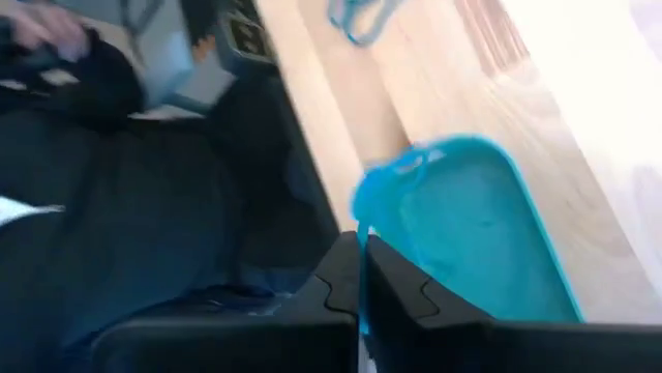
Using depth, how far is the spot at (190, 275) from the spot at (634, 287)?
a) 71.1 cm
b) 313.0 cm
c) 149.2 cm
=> a) 71.1 cm
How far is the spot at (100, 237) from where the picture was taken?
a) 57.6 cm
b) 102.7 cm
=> a) 57.6 cm
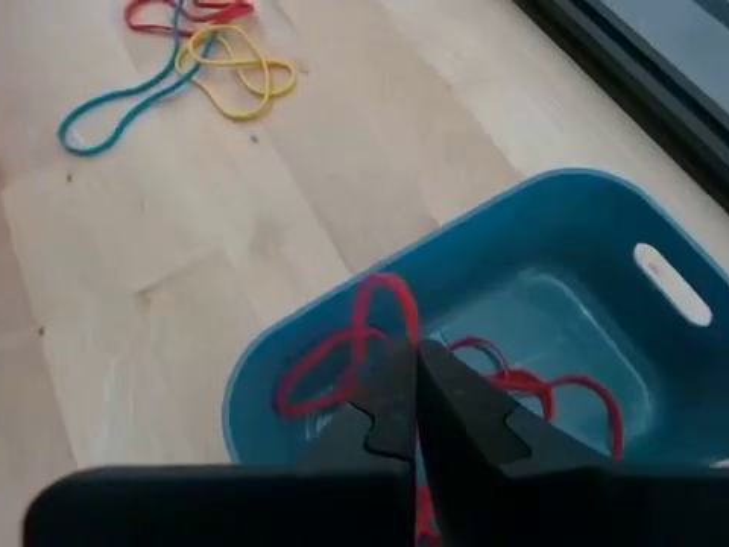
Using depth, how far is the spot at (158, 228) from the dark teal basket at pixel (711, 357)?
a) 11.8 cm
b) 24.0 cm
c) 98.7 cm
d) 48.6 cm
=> b) 24.0 cm
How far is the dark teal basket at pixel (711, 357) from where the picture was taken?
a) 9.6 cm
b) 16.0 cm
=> b) 16.0 cm
